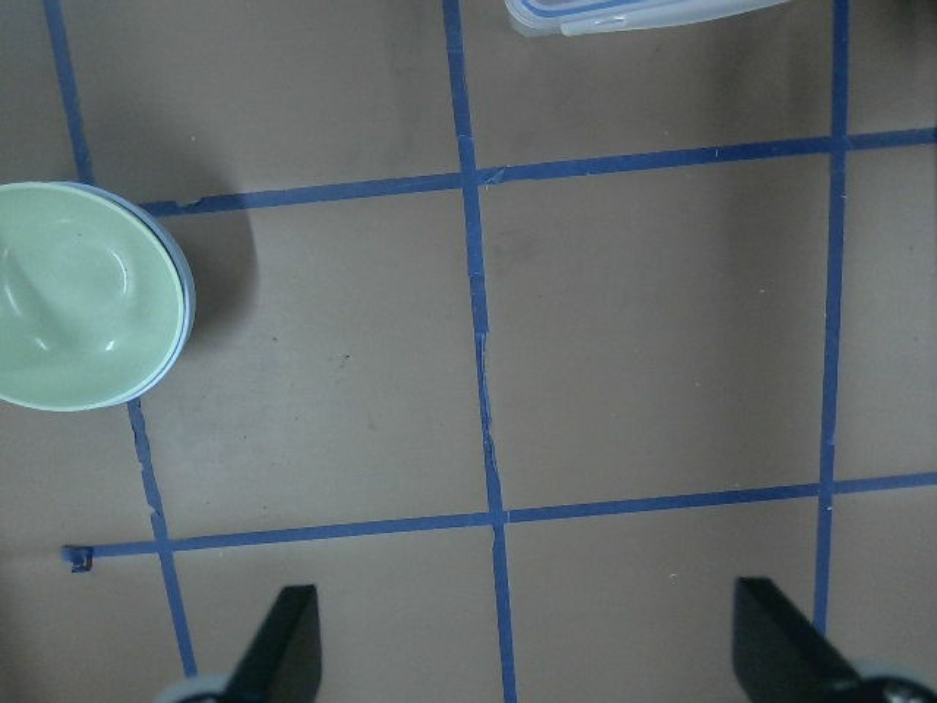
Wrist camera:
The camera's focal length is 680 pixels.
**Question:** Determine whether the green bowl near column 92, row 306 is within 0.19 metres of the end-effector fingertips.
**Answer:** no

